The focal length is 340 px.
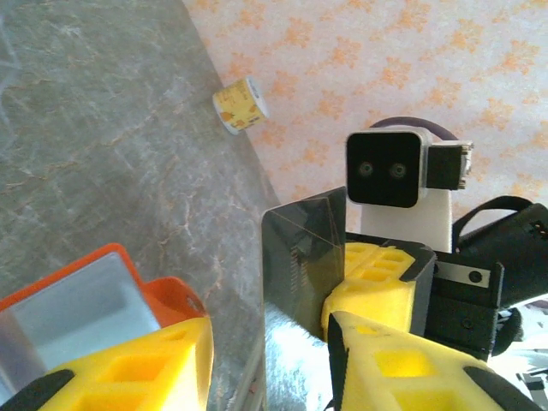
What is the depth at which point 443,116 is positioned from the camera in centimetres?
59.3

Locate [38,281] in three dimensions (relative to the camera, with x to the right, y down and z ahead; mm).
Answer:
(-120, 39, 173)

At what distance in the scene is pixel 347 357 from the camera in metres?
0.070

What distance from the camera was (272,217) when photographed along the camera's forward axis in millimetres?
86

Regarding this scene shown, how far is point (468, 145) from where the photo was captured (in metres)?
0.171

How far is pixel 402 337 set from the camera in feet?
0.243

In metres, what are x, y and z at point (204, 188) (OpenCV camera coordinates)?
(-0.075, -0.020, 0.384)

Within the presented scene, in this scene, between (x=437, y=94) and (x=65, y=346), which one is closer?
(x=65, y=346)

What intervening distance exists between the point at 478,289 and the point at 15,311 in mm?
224

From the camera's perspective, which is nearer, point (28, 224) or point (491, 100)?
point (28, 224)

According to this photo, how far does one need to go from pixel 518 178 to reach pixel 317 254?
646 mm

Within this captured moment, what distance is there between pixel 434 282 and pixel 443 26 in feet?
1.821

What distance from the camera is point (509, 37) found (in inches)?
21.50

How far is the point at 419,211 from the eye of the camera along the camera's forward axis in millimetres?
187

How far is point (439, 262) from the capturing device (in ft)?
0.582

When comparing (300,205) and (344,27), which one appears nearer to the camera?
(300,205)

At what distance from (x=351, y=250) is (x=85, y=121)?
0.217 m

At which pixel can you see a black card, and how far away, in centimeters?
[300, 248], 9.9 centimeters
